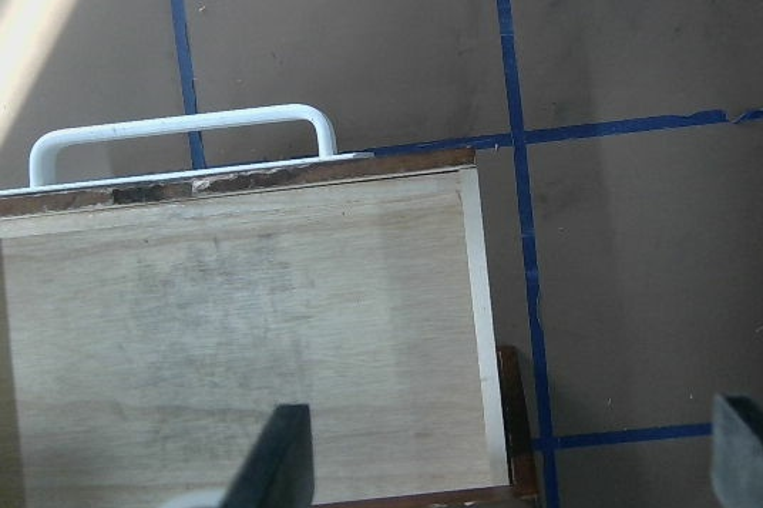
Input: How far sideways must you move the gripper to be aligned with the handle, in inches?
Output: 9.4 to the left
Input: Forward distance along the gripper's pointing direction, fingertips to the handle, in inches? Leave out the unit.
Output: 7.8
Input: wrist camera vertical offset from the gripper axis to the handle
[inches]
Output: 1.7 up
